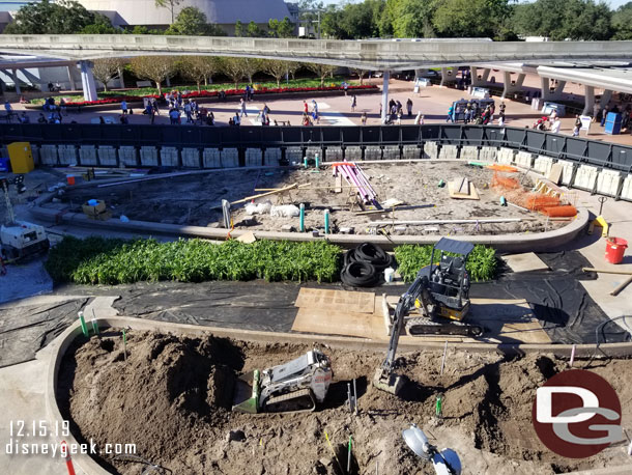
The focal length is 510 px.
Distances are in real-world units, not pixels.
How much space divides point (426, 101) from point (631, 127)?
1607cm

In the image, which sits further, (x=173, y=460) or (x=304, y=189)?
(x=304, y=189)

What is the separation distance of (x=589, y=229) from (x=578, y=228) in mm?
885

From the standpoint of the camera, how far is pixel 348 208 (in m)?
20.0

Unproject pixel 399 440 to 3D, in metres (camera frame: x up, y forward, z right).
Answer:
(-3.67, 9.31, 1.51)

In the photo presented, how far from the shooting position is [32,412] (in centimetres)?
1060

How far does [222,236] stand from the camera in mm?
17828

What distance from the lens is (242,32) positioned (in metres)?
72.1

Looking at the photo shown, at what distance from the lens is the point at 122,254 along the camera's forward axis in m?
16.3

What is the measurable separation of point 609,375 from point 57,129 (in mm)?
26943

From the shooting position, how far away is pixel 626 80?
99.3 feet

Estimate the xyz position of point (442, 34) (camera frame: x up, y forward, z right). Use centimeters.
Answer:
(2734, 6938, 1713)

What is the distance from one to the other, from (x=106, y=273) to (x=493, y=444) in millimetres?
11507

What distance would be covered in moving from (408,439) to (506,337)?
18.3 feet

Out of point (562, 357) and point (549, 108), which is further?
point (549, 108)

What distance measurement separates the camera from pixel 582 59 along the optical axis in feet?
122

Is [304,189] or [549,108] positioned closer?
[304,189]

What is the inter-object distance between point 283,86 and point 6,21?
1735 inches

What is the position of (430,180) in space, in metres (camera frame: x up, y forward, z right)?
(2.54, 23.12, 5.15)

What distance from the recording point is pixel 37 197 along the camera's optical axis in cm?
2167

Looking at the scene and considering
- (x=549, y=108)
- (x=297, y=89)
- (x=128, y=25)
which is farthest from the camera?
(x=128, y=25)

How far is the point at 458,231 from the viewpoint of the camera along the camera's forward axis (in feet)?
59.0

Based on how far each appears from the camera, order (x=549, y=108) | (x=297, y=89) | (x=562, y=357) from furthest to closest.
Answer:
(x=297, y=89) → (x=549, y=108) → (x=562, y=357)
